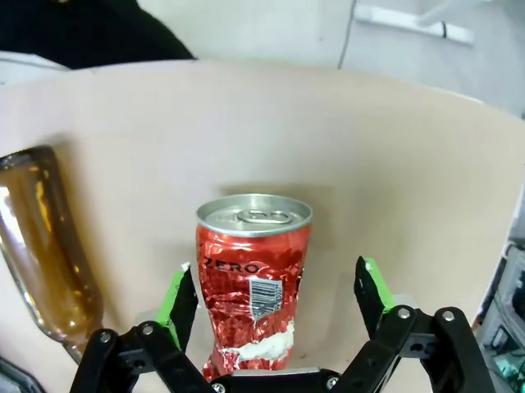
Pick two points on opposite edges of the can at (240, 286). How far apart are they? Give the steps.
True size: about 4.3 cm
Edge pixels: (201, 286), (299, 286)
Apparent size = 299 - 201 = 98 px
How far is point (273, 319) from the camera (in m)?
0.129
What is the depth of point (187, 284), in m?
0.134
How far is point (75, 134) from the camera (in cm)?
15.3
